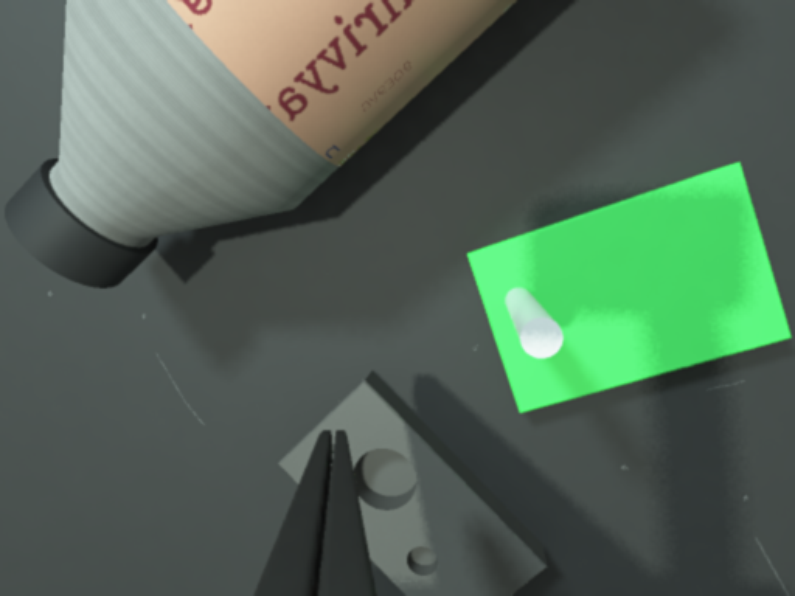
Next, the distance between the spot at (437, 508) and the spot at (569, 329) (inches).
2.4
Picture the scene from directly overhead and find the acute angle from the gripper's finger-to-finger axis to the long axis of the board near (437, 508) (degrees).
45
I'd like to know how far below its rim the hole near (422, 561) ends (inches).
0.2
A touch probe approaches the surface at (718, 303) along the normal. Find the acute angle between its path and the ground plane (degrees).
90
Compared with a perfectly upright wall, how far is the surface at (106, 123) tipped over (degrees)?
59
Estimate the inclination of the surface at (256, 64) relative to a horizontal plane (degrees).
30
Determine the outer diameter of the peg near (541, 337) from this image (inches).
0.3
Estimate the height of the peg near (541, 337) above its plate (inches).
2.0
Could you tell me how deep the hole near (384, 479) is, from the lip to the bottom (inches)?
0.3
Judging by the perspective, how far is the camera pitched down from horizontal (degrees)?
79
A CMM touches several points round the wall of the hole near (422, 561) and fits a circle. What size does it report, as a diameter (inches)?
0.3
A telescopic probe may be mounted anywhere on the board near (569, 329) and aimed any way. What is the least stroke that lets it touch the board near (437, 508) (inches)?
0.9
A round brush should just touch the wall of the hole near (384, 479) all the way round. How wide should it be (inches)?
0.7
